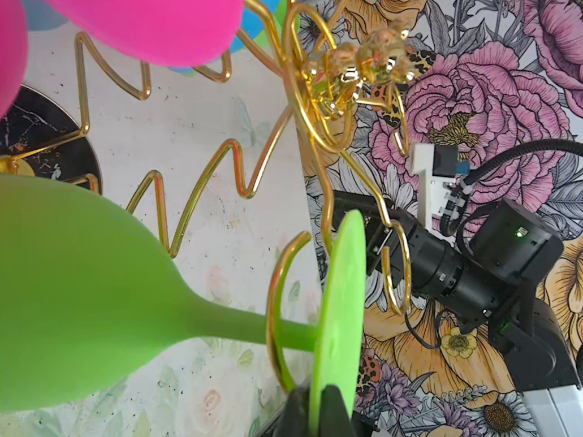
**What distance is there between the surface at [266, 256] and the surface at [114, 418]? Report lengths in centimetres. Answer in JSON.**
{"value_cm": 30.7}

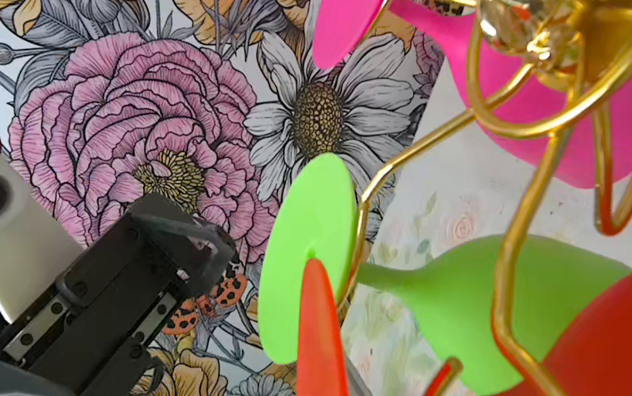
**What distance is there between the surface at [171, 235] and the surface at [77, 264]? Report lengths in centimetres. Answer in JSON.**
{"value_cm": 5.0}

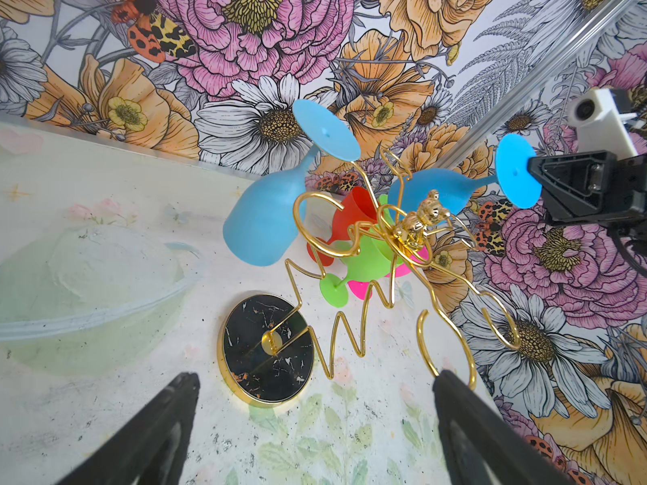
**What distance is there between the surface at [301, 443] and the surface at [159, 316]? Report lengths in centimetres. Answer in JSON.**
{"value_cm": 25.6}

